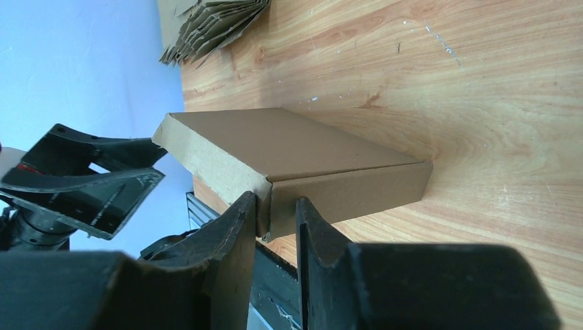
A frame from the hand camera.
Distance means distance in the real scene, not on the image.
**Question:** Please estimate how far the spot at (64, 181) lies from the spot at (262, 160).
**Answer:** 206 millimetres

**Question:** What's the range from the camera to the spot at (300, 36)?
**Answer:** 307 millimetres

**Question:** Which is further into the scene, the spot at (262, 160) or the spot at (210, 315)?
**Answer:** The spot at (262, 160)

**Question:** Let me know the depth of the spot at (216, 260).
**Answer:** 70 millimetres

